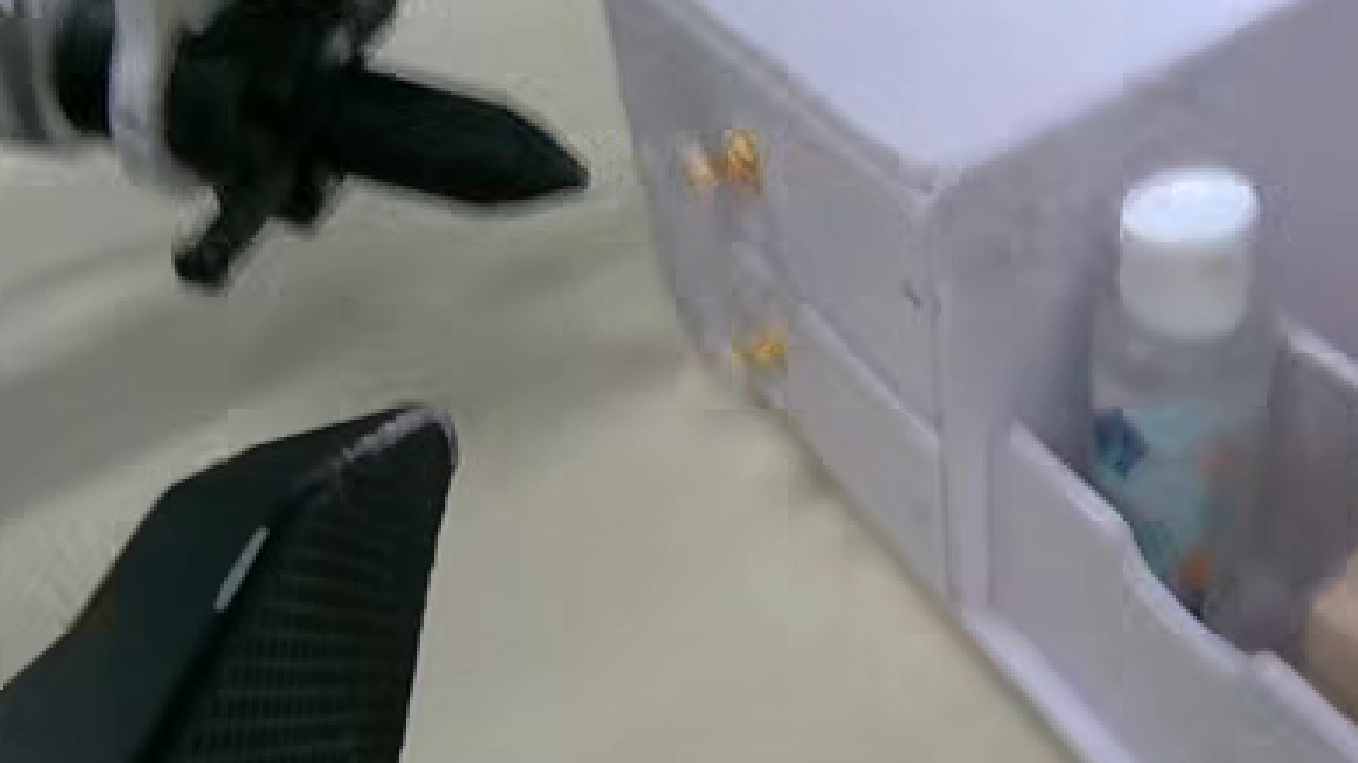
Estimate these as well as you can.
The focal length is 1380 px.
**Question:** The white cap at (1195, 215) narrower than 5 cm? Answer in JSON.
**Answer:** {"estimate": true}

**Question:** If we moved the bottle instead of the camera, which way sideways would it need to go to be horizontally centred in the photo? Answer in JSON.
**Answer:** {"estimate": "left"}

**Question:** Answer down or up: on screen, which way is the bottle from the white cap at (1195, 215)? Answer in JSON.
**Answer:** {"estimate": "down"}

